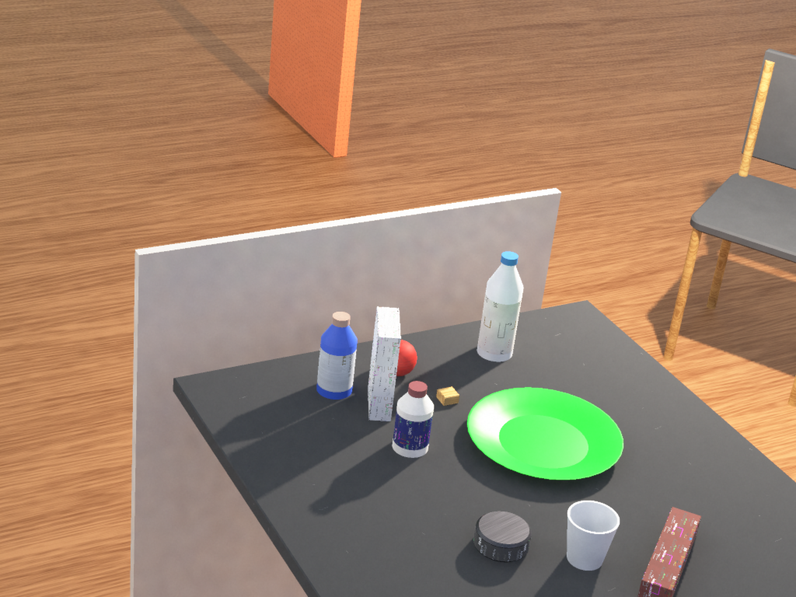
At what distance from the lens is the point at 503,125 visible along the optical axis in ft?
18.809

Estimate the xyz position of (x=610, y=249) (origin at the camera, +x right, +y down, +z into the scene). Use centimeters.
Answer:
(70.6, -16.4, 492.4)

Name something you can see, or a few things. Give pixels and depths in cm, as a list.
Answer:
- bottle (500, 311): 264.2 cm

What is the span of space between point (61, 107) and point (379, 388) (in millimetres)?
3340

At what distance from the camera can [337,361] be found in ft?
8.193

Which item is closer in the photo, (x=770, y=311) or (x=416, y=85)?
(x=770, y=311)

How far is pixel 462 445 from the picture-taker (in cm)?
245.7

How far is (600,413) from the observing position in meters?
2.544

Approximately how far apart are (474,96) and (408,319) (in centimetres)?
315.0

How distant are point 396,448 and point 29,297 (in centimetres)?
216.3

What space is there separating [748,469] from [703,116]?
3.740 metres

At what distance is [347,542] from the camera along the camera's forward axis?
7.259 feet

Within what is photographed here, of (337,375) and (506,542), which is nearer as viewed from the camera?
(506,542)

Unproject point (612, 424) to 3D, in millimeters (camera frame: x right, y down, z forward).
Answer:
(365, 214, 2516)

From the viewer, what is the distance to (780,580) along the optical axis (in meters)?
2.240

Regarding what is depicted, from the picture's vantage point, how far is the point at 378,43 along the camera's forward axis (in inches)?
250.52

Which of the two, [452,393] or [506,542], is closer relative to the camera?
[506,542]

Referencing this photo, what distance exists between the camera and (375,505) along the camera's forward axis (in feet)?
7.534
